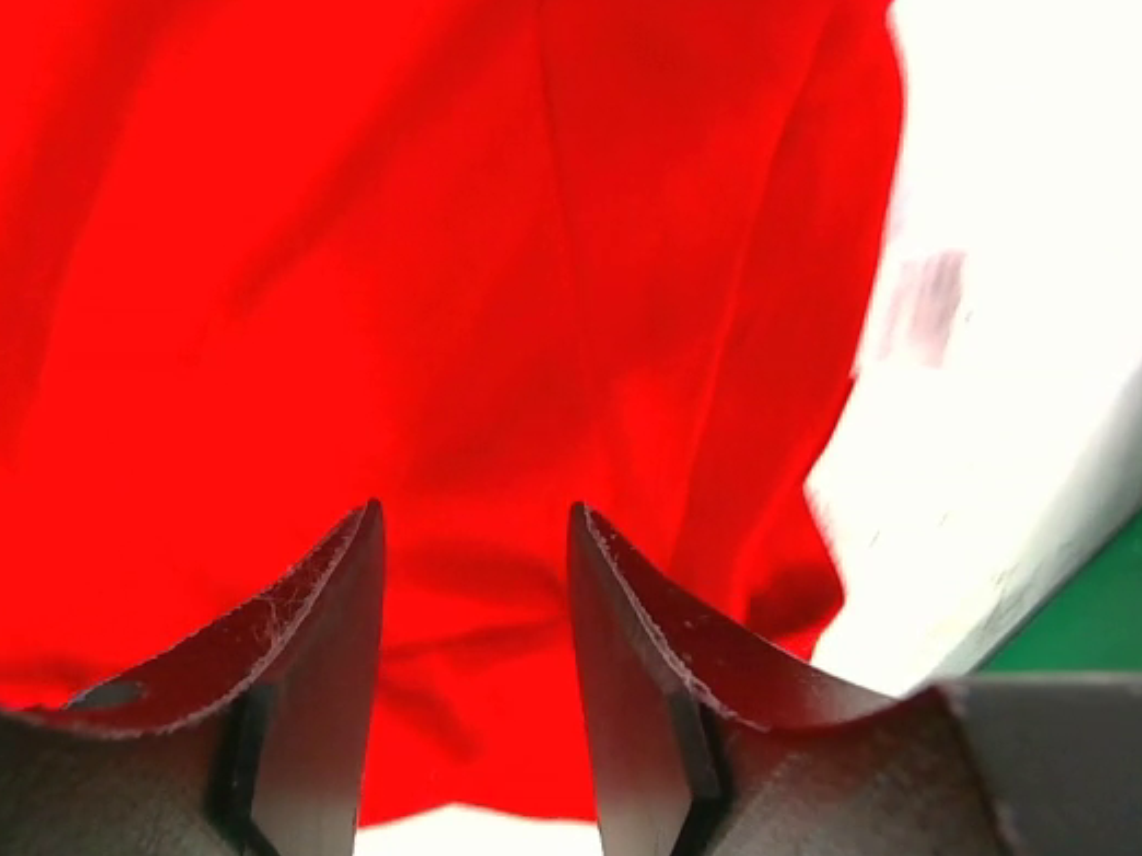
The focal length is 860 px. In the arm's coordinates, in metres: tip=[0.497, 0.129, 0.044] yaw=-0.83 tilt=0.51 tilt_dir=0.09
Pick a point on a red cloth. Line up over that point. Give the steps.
Red cloth: pixel (232, 209)
Going straight down, the gripper lands at: (431, 454)
Offset right in the image ~ -0.032 m
Offset up in the image ~ 0.052 m
Image right, in the arm's axes = (cos(yaw), sin(yaw)) = (cos(-0.83), sin(-0.83)) = (0.675, -0.738)
Image up, in the arm's axes = (-sin(yaw), cos(yaw)) = (0.738, 0.675)
Move = offset right * image right + offset up * image up = -0.032 * (0.675, -0.738) + 0.052 * (0.738, 0.675) = (0.017, 0.059) m
New position = tip + move = (0.497, 0.129) + (0.017, 0.059) = (0.514, 0.188) m
Length of the move = sqrt(0.017**2 + 0.059**2) = 0.061 m
Lined up before the move (within 0.02 m)? 0.061 >= 0.02, so no
